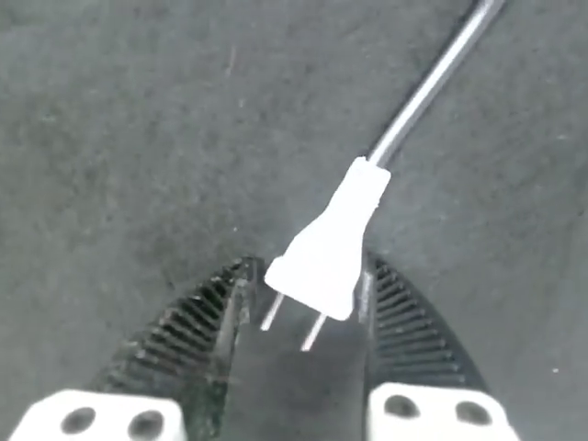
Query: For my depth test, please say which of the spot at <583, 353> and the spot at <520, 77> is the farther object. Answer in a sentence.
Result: That would be the spot at <583, 353>.
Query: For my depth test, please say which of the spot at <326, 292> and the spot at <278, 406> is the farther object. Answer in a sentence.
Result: That would be the spot at <278, 406>.
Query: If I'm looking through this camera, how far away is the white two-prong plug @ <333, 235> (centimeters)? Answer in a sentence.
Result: I'd say 11.7 cm.
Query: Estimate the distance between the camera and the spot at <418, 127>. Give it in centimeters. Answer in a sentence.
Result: That's 10.4 cm.
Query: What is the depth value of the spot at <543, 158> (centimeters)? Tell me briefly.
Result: Maybe 10.9 cm.
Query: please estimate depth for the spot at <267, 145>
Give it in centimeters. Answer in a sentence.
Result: It's 10.6 cm away.
